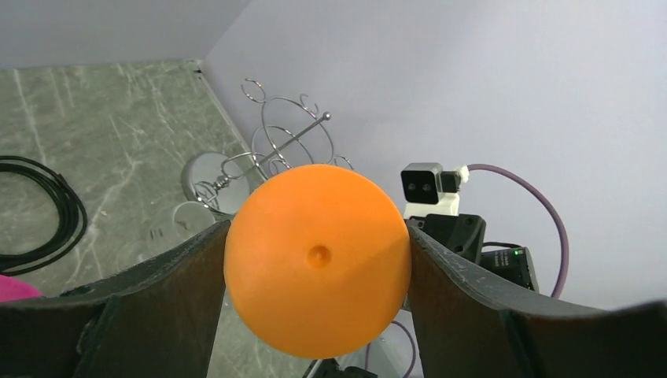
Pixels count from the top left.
* **the spot at pixel <35, 177> camera distance:** 46.7 centimetres
* **the spot at pixel <541, 256> camera depth:** 64.5 centimetres
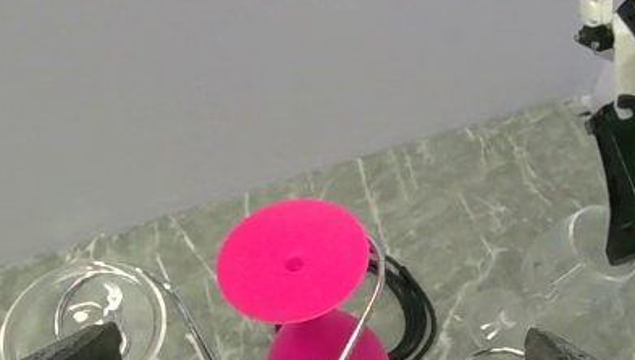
* **the spot at pixel <251, 170> camera distance:** 82.1 centimetres
* **the spot at pixel <449, 47> camera depth:** 83.1 centimetres
